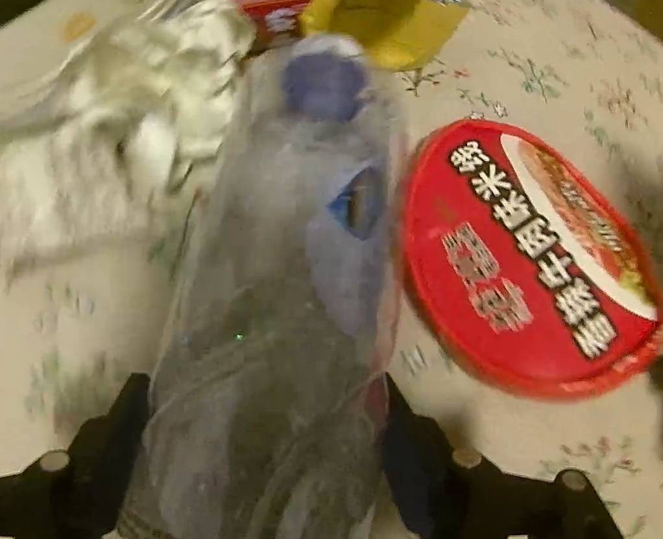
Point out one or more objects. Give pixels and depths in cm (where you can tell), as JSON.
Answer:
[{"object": "lid", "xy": [527, 263], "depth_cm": 12.7}, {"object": "crushed clear plastic bottle", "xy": [275, 327]}]

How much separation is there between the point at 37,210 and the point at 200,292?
0.093 metres

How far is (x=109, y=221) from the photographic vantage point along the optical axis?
0.497ft

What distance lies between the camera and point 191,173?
16.7 centimetres

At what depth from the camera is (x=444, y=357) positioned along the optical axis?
142 mm

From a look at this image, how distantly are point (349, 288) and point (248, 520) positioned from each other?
6.4 cm

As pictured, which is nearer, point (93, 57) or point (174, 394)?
point (174, 394)

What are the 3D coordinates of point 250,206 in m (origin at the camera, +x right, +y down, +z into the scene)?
(-0.023, -0.018, 0.111)

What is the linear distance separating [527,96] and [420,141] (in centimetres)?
9.0

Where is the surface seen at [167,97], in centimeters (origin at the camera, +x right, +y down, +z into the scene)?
(-6.2, -6.9, 13.8)

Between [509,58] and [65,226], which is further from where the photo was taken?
[509,58]

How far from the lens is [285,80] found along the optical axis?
5.22 inches

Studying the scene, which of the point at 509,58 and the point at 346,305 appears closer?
the point at 346,305

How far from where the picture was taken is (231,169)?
0.391 feet

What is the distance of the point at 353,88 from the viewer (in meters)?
0.134

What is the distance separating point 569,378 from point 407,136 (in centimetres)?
12.6

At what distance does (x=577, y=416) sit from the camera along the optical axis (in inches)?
5.28

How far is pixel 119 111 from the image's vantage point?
4.98 inches
